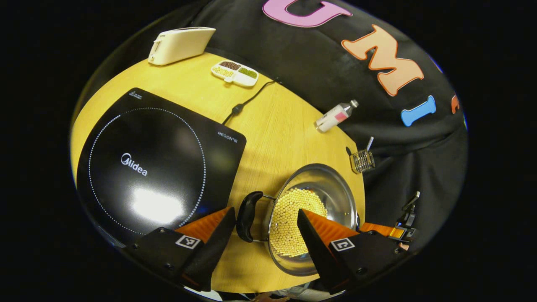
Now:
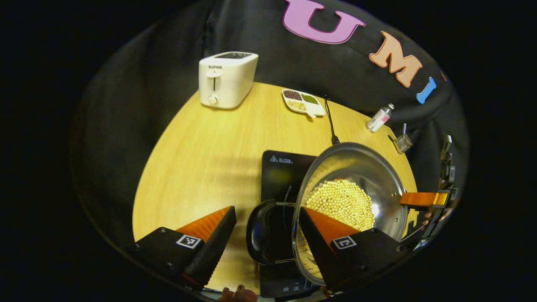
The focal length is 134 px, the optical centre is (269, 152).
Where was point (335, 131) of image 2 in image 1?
[251, 103]
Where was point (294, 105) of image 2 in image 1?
[221, 71]
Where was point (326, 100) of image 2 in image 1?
[274, 82]
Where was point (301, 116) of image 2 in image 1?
[219, 80]
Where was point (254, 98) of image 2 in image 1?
[189, 62]
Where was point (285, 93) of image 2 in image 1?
[223, 62]
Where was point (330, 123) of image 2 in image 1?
[253, 96]
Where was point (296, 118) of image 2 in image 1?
[212, 80]
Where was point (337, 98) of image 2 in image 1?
[291, 84]
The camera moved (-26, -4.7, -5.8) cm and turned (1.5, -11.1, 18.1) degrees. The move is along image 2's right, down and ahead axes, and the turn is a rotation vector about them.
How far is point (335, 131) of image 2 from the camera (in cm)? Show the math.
Same point in image 1: (251, 103)
Lens distortion: too large to triangulate
Depth by eye ≈ 42.4 cm
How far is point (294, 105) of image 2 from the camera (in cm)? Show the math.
Same point in image 1: (221, 71)
Lens distortion: too large to triangulate
Depth by eye ≈ 43.3 cm
